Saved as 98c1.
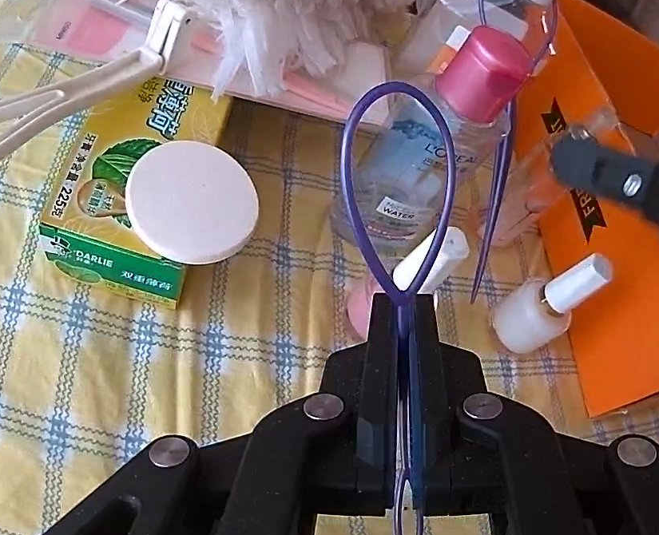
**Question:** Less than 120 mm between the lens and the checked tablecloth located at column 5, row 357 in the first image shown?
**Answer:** no

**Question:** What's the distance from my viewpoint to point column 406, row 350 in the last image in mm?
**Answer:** 106 mm

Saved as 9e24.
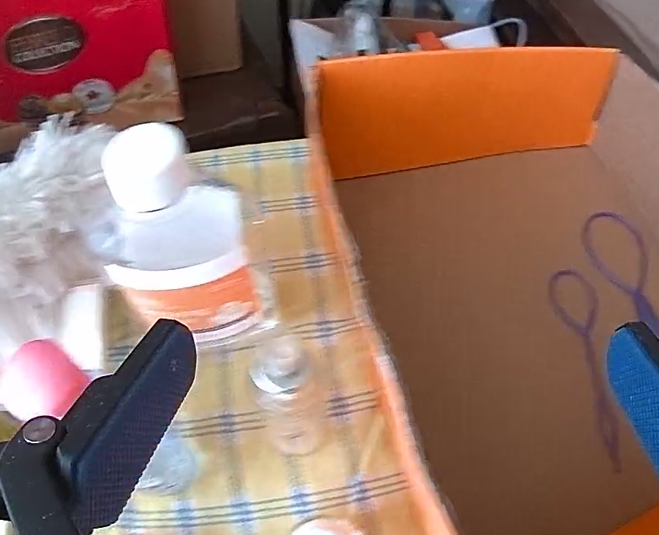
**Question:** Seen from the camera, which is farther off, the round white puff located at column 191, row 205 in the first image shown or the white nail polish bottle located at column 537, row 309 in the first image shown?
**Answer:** the white nail polish bottle

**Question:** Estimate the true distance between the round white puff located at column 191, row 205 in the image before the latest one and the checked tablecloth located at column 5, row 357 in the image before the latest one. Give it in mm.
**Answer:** 100 mm

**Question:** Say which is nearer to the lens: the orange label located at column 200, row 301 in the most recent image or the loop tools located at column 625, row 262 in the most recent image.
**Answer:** the orange label

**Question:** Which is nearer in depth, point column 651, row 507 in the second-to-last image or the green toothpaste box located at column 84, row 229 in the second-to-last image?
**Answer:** point column 651, row 507 in the second-to-last image

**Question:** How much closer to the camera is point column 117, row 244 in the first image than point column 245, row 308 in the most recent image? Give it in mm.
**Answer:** 77 mm

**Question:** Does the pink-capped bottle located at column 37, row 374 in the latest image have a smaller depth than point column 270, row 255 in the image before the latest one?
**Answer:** yes

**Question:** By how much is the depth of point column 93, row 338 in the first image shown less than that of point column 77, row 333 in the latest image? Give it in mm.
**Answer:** 38 mm

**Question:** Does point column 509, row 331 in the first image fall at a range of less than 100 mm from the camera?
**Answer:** no

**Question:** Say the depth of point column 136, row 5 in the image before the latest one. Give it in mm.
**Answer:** 194 mm

